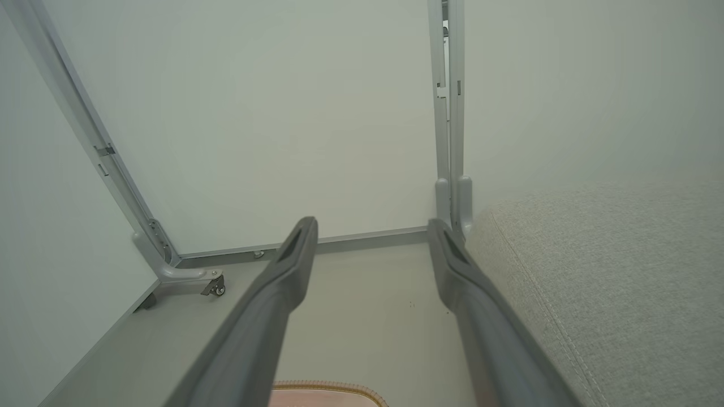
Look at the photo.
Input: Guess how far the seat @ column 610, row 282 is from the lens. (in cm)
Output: about 26.1 centimeters
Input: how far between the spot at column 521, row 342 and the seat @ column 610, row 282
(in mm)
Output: about 290 millimeters
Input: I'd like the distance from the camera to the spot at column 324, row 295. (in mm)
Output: about 803 millimeters
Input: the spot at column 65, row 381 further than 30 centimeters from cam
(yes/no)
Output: yes
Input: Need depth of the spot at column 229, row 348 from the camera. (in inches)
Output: about 2.4 inches
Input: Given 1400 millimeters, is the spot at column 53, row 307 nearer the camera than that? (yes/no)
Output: yes
